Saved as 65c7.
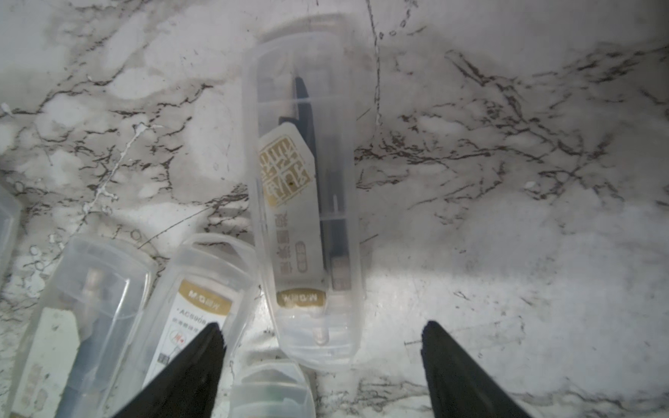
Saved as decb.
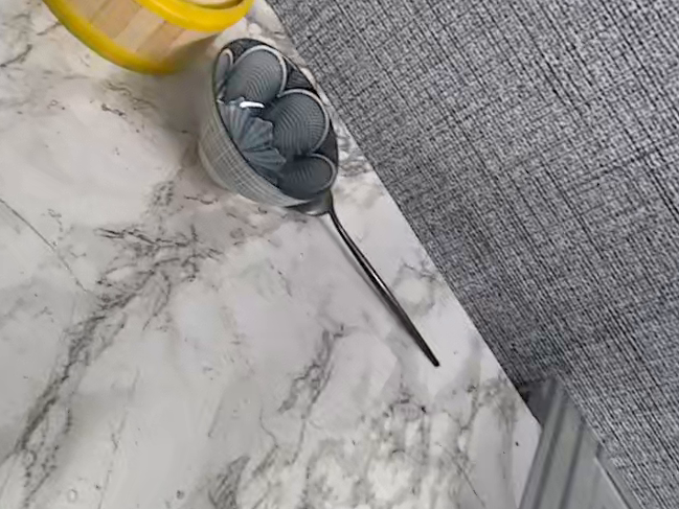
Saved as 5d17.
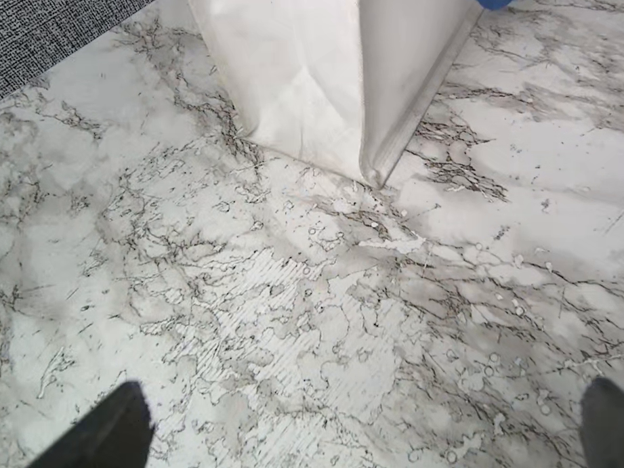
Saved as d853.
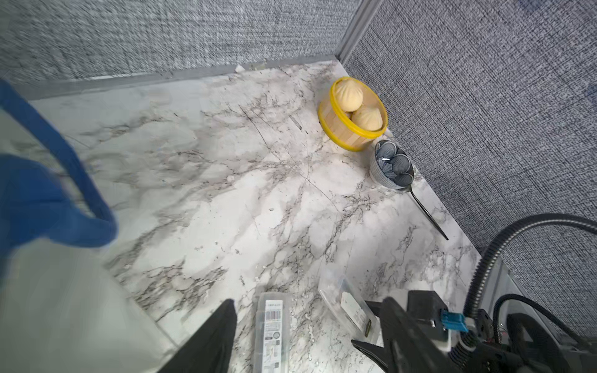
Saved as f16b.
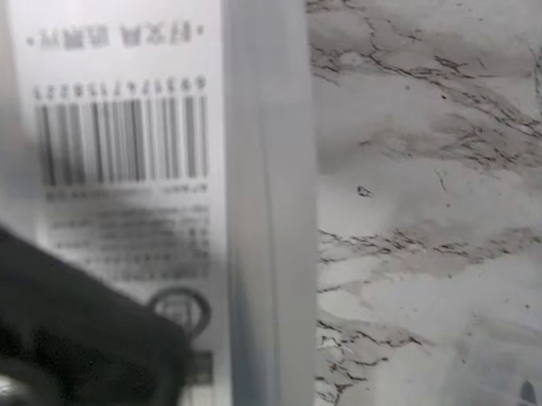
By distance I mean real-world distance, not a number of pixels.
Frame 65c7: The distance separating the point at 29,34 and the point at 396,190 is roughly 18 cm.
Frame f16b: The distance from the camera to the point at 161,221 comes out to 6 cm.
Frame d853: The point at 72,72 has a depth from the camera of 31 cm.
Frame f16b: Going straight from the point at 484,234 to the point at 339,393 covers 10 cm.
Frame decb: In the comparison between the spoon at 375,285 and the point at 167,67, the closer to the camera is the point at 167,67.
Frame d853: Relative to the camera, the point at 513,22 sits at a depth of 42 cm.
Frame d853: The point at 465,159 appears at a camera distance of 57 cm.
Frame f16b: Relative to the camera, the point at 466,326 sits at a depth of 27 cm.
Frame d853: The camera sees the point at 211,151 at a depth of 35 cm.
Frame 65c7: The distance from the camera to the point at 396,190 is 12 cm.
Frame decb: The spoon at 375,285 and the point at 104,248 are 26 cm apart.
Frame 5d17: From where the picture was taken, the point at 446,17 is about 35 cm away.
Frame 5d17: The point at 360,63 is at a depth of 28 cm.
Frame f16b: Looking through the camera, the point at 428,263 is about 28 cm away.
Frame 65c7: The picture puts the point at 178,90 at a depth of 11 cm.
